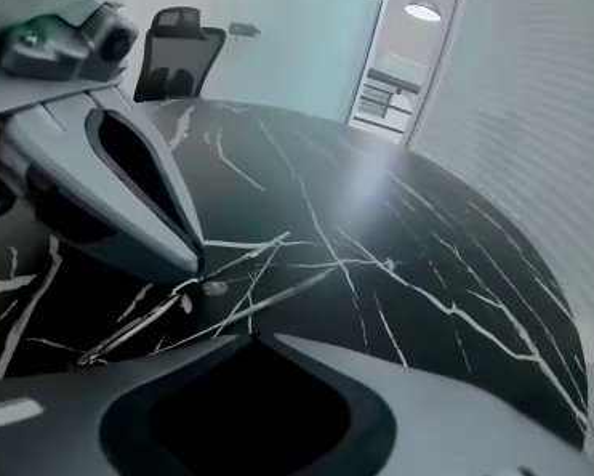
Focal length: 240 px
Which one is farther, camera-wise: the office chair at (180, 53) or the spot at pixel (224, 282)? The office chair at (180, 53), I'd say.
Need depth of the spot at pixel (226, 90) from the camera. Maybe 138.1 cm.
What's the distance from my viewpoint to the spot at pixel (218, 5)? The camera is 104.7 cm from the spot at pixel (218, 5).
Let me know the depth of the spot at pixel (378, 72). Roughly 159.5 cm.
